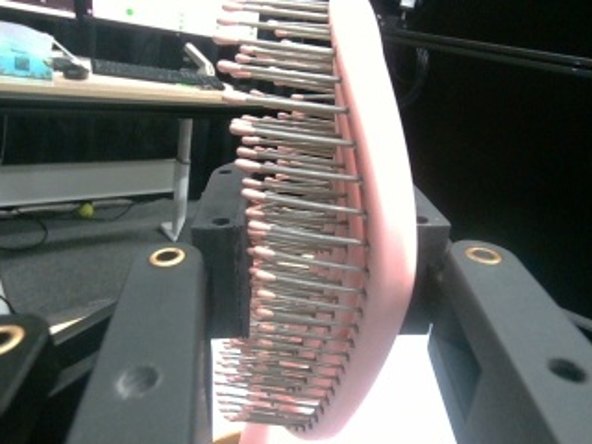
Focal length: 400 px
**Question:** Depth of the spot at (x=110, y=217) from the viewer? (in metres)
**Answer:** 1.897 m

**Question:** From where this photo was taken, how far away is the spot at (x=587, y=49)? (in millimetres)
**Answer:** 918 mm

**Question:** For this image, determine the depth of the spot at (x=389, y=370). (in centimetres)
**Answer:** 41.0 cm

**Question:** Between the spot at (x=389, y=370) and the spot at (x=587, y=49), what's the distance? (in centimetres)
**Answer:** 93.0 cm

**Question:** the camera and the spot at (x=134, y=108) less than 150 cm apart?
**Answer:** yes

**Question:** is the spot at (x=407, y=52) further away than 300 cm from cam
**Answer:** no

